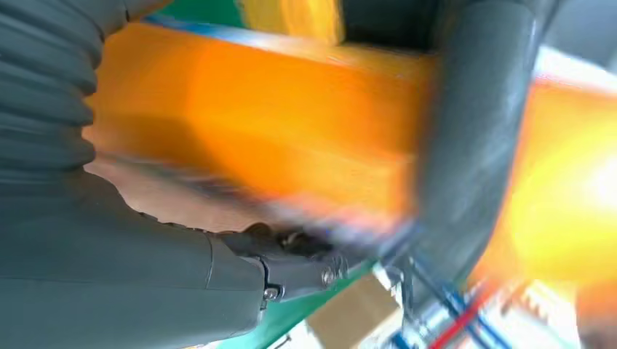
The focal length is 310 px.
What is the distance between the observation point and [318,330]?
756 mm

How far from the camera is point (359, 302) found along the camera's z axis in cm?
76.7
